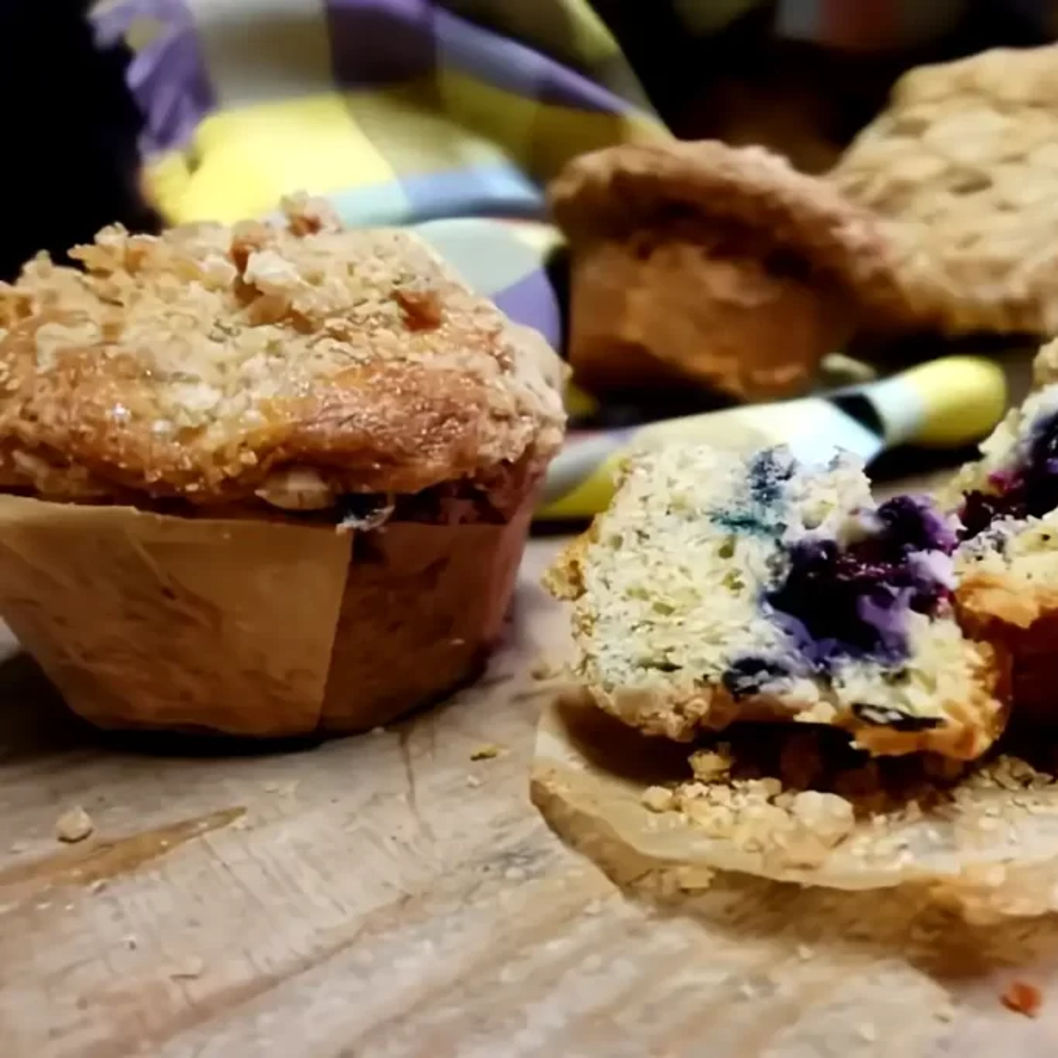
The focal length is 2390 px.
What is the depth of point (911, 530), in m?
0.37
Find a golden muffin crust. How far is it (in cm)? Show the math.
Pixel: (725, 209)
Edge pixels: (564, 172), (889, 248)
Span in the image = sqrt((889 - 564)**2 + (248 - 172)**2) = 334 px
True span ~ 6.9 cm
Distance = focal length * true span / span in the image = 2390 * 6.9 / 334 = 49.4 cm
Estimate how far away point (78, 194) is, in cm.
53.3
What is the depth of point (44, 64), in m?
0.52
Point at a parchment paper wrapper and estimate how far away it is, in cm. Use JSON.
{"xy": [959, 827], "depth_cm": 34.9}
